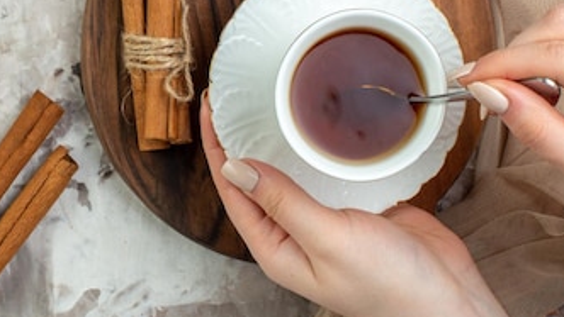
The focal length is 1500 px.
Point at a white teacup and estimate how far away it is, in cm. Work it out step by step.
Location: (359, 85)
Opposite edges: (330, 175), (391, 14)
Apparent size = sqrt((391 - 330)**2 + (175 - 14)**2) = 172 px
Real size ~ 7.7 cm
Distance = focal length * real size / apparent size = 1500 * 7.7 / 172 = 67.2 cm
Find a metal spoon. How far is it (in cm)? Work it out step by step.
Location: (464, 94)
Opposite edges: (364, 88), (559, 88)
Apparent size = 559 - 364 = 195 px
Real size ~ 8.4 cm
Distance = focal length * real size / apparent size = 1500 * 8.4 / 195 = 64.6 cm
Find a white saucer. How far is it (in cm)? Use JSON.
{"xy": [265, 53], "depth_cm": 69.5}
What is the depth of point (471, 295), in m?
0.71
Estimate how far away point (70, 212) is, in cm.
82.4
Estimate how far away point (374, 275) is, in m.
0.69
